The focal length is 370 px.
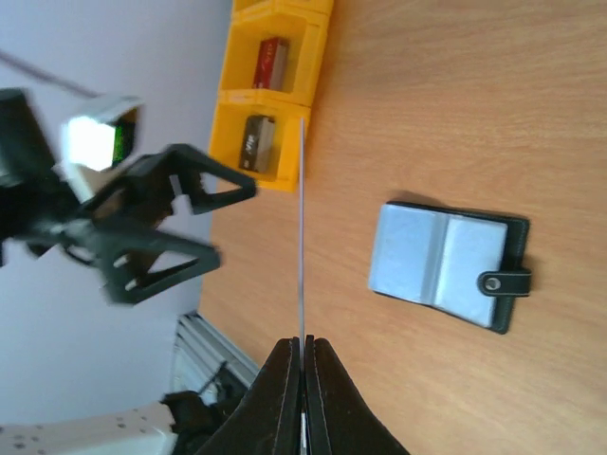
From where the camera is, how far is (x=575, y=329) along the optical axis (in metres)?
0.291

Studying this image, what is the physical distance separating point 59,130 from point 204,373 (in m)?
0.523

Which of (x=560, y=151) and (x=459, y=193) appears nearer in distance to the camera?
(x=560, y=151)

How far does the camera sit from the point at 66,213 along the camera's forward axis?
274 mm

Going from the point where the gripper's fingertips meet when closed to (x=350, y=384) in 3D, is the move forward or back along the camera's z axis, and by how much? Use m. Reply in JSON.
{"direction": "back", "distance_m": 0.029}

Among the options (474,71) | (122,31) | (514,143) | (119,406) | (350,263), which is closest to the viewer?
(514,143)

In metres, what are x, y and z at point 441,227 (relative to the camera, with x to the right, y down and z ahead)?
(0.140, 0.002, 0.371)

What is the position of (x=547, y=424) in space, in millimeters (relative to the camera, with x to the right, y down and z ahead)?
(202, 163, 302)

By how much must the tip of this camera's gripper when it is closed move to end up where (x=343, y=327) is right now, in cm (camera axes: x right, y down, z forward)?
(5.4, 9.8, 38.2)

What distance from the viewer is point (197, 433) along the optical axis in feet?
1.694

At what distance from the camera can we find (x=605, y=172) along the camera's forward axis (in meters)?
0.282

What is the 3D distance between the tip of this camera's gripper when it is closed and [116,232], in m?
0.181

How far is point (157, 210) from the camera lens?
12.48 inches

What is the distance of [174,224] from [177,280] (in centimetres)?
56.9

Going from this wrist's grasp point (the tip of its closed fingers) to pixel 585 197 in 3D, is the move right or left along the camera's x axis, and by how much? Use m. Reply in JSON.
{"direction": "right", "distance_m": 0.224}

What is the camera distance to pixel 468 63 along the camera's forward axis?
370 millimetres

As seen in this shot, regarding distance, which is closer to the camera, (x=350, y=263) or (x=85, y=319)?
(x=350, y=263)

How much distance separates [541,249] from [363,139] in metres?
0.237

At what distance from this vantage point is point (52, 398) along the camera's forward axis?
717 millimetres

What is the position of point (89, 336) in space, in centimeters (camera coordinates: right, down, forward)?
(-42.0, 22.3, 73.5)

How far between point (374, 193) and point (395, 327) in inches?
6.19

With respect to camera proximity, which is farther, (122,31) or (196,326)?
(196,326)

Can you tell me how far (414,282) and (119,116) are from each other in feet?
1.004

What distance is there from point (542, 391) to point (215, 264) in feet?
0.940

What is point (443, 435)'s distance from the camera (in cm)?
36.8

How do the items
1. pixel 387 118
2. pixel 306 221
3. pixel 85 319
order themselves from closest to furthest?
pixel 387 118 → pixel 306 221 → pixel 85 319

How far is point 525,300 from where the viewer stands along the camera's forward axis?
1.047ft
